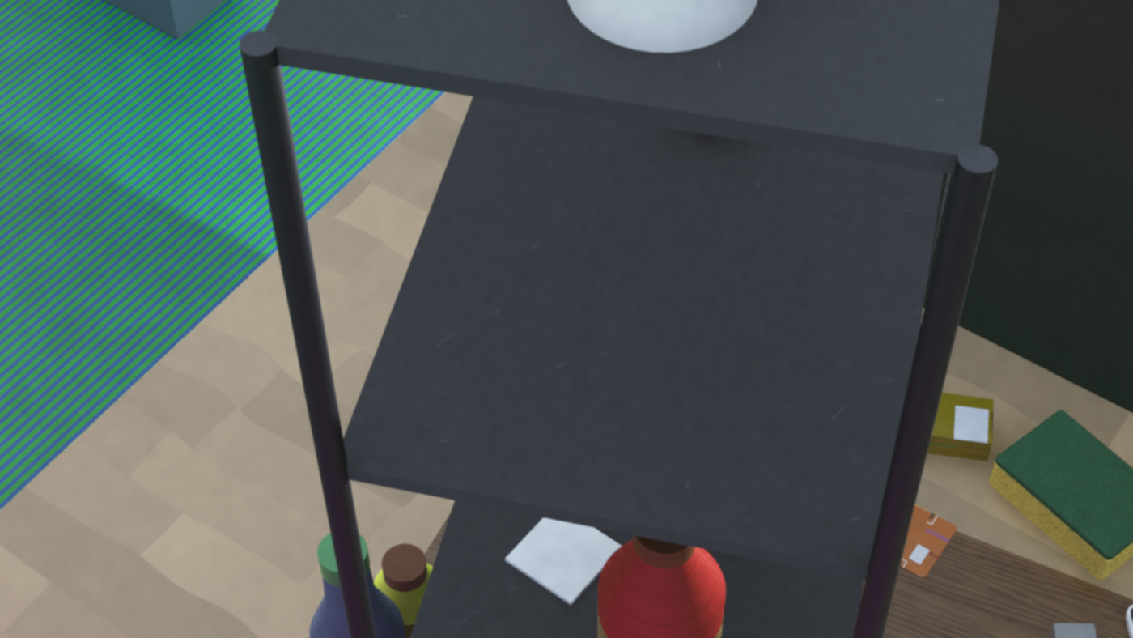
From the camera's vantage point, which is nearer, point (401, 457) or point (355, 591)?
point (401, 457)

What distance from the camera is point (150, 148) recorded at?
259.7cm

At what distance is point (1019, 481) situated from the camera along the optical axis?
140.9 centimetres

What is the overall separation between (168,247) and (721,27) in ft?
6.32

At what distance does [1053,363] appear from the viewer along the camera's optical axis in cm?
171.9

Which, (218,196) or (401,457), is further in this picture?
(218,196)

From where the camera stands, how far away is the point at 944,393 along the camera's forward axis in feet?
4.82

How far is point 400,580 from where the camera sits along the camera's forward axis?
127.6 cm

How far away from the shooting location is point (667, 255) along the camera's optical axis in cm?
91.8

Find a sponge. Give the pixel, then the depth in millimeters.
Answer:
(1071, 491), 1400 millimeters

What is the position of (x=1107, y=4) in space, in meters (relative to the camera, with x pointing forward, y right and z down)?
(1.421, 0.402, -0.234)

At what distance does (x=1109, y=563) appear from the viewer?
1.37 m

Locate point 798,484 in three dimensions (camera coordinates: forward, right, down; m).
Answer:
(0.834, 0.101, 0.072)

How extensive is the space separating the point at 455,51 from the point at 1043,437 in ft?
2.94

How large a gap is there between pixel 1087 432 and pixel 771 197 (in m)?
0.59

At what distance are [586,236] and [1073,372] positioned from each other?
0.91 m

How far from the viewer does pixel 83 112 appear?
8.667 feet

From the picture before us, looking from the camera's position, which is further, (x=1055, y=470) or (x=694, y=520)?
(x=1055, y=470)
